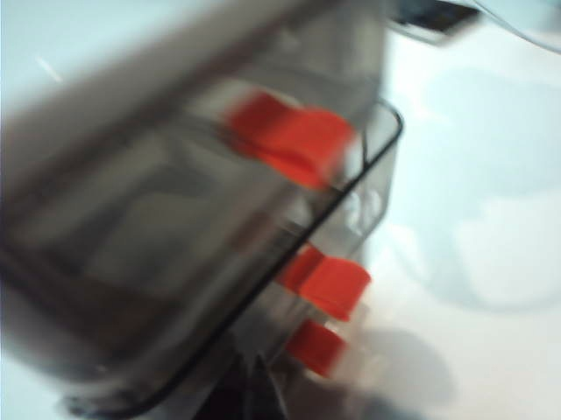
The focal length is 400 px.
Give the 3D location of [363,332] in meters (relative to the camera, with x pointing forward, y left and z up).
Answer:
(0.188, -0.036, -0.058)

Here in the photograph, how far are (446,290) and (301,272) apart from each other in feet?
0.367

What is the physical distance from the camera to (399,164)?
0.266m

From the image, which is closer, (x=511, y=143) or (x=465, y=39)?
(x=511, y=143)

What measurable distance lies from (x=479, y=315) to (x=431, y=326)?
0.079 ft

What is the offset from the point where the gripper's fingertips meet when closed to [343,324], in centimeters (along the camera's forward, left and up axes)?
(9.7, -3.6, -1.7)

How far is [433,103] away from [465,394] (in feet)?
0.717

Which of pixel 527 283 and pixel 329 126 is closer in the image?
pixel 329 126

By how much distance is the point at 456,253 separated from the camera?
214 millimetres

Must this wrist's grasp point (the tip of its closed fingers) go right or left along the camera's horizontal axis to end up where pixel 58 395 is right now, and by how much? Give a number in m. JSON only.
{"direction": "left", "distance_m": 0.094}

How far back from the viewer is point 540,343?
17.8 cm

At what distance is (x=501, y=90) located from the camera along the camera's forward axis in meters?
0.315

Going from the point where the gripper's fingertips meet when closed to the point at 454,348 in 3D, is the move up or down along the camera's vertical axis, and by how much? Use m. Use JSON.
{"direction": "down", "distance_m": 0.024}

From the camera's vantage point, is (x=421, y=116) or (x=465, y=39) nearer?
(x=421, y=116)

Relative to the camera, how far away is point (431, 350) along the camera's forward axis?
0.180 meters

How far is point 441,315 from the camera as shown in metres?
0.191

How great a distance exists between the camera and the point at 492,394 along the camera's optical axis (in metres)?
0.166

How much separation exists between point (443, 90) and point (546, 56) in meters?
0.108

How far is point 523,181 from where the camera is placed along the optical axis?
247mm

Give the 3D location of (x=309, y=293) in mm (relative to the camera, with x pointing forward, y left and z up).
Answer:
(115, -6, -24)

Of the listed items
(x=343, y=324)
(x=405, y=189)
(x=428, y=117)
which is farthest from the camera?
(x=428, y=117)

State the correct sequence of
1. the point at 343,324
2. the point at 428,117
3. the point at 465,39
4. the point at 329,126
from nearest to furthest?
the point at 329,126, the point at 343,324, the point at 428,117, the point at 465,39

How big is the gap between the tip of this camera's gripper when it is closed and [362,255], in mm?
134

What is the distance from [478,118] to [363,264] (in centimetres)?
16.0

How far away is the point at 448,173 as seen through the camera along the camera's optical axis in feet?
0.842

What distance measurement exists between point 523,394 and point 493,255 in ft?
0.234

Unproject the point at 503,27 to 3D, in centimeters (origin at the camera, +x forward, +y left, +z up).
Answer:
(38.8, -20.9, 17.9)
